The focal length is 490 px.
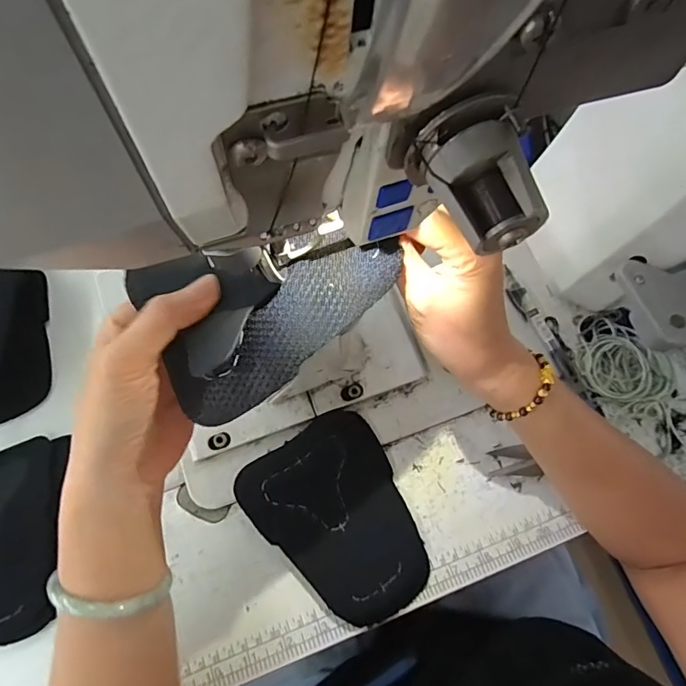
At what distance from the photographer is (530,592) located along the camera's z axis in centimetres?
50.8

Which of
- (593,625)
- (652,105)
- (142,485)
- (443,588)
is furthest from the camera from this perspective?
(593,625)

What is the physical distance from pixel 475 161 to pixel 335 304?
0.455 feet

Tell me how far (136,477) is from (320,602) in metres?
0.180

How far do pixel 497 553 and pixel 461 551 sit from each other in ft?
0.087

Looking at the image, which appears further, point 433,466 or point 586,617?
point 586,617

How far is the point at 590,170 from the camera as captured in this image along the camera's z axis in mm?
367

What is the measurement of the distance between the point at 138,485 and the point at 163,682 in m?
0.127

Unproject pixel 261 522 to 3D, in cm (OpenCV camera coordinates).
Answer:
(-6.0, 13.3, 36.4)

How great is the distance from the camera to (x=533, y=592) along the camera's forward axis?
1.672 feet

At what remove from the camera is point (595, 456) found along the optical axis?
30.2 centimetres

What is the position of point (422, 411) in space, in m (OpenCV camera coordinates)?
(0.066, 0.057, 0.409)

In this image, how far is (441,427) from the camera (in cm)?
40.6

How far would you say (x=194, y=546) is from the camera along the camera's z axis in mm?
367

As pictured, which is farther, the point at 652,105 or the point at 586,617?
the point at 586,617

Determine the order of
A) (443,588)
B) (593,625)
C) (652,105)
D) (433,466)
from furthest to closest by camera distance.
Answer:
(593,625)
(433,466)
(443,588)
(652,105)

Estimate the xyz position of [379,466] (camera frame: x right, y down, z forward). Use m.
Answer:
(0.029, 0.098, 0.389)

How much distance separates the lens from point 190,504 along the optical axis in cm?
37.8

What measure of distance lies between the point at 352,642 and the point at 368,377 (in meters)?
0.286

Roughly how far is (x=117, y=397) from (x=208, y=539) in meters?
0.188

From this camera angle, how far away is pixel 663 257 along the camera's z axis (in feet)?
1.162

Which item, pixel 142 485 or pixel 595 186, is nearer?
pixel 142 485

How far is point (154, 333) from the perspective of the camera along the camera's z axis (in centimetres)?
22.8
